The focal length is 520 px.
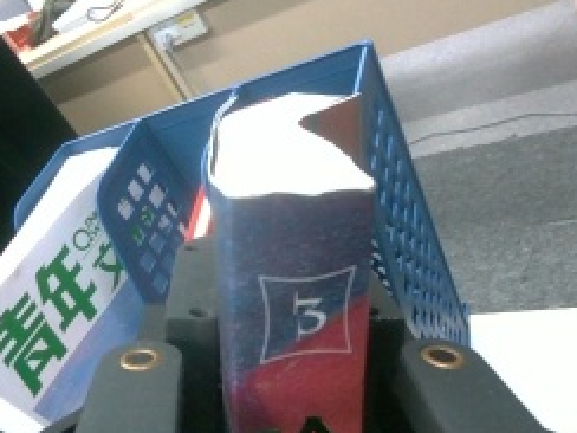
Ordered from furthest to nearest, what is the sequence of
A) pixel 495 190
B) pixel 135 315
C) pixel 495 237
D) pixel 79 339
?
pixel 495 190 > pixel 495 237 > pixel 135 315 > pixel 79 339

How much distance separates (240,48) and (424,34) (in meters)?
0.528

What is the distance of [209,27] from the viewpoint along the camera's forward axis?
1.553 metres

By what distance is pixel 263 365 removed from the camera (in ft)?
0.223

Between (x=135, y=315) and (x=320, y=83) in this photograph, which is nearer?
(x=320, y=83)

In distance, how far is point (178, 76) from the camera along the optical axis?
5.525ft

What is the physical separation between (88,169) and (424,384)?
0.344 m

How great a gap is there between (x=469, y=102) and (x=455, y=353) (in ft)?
6.073

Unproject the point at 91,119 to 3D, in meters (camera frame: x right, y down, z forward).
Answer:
(-0.746, -0.367, 1.874)

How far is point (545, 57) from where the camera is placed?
1.810 meters

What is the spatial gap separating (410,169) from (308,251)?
0.281 m

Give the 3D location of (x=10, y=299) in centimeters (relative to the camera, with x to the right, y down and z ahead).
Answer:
(-17.7, 5.3, 30.4)

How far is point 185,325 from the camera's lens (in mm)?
76

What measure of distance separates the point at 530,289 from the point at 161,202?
1085mm

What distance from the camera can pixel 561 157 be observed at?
1.475m

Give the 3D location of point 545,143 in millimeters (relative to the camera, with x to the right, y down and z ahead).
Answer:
(699, -200, 1538)

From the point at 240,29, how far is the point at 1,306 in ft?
4.558

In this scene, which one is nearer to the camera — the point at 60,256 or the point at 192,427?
the point at 192,427

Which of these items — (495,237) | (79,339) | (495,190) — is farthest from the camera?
(495,190)

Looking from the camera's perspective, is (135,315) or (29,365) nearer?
(29,365)

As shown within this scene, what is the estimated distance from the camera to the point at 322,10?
4.846ft

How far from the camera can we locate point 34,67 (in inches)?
67.80

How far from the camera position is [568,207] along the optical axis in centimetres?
135.5
